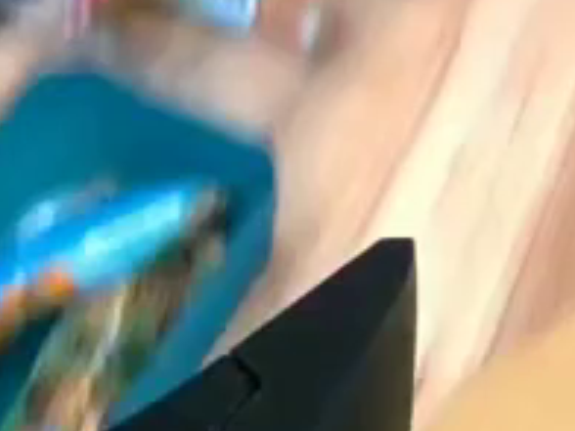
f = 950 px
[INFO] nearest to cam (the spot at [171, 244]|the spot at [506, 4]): spot at [171, 244]
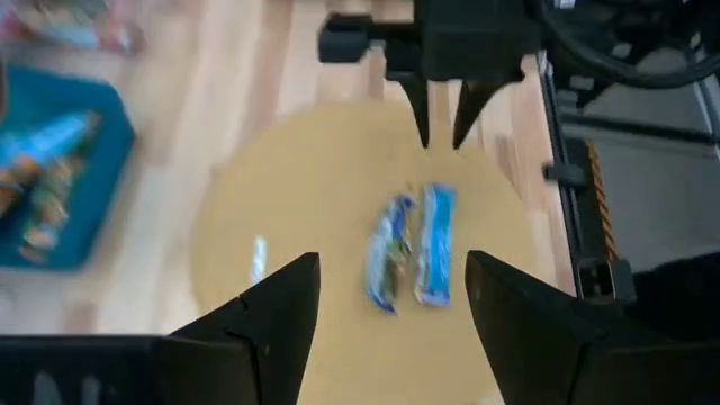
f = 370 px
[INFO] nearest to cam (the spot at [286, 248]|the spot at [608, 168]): spot at [286, 248]
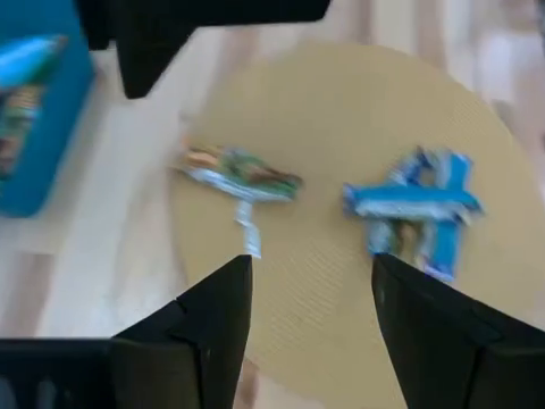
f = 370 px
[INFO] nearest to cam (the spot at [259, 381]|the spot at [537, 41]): spot at [259, 381]
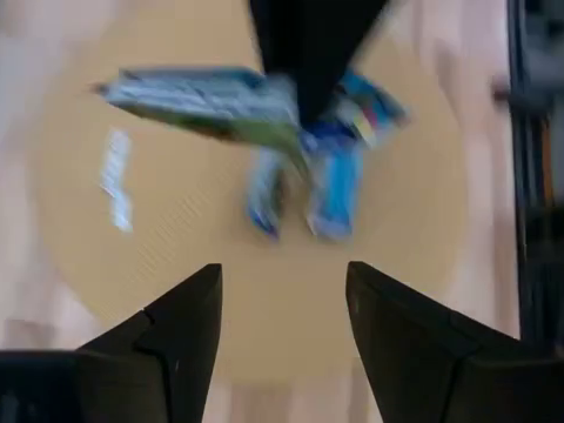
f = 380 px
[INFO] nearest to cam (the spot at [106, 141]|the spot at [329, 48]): spot at [329, 48]
